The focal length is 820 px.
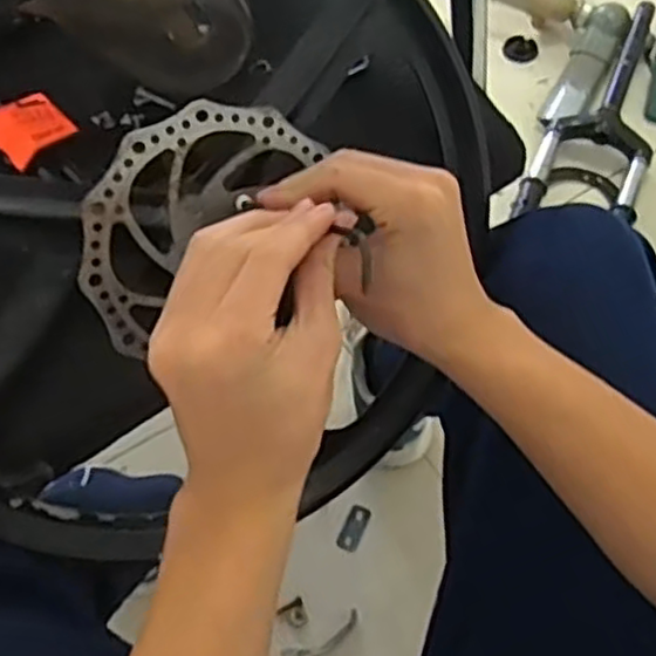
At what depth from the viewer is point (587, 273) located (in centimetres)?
45.6

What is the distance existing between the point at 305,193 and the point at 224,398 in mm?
116

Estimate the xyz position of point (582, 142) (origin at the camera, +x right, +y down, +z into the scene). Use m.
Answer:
(0.359, -0.262, 1.111)

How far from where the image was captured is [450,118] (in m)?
0.55

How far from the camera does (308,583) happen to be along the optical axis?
34.05 inches

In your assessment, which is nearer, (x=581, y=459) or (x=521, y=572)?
(x=581, y=459)

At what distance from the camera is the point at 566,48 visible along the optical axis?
1232 millimetres

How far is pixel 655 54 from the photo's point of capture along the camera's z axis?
47.02 inches

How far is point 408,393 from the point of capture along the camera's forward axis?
56.0 centimetres

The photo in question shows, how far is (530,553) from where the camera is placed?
18.63 inches

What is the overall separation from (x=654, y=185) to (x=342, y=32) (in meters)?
0.72

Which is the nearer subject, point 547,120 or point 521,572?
point 521,572

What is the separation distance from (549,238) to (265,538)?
0.774ft

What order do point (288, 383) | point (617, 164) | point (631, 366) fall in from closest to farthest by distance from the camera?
point (288, 383) < point (631, 366) < point (617, 164)

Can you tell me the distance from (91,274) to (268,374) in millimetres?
151

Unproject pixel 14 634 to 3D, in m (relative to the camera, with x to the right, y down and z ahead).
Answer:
(-0.144, 0.140, 0.406)

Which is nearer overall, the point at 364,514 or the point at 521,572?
the point at 521,572

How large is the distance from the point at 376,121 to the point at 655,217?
58.4 centimetres

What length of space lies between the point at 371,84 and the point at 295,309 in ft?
1.08

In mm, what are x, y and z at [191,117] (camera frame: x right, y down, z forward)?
(-71, -111, 426)

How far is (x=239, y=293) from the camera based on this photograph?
1.030 ft

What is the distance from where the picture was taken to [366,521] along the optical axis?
0.88m

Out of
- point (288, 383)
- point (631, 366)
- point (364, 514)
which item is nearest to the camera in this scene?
point (288, 383)
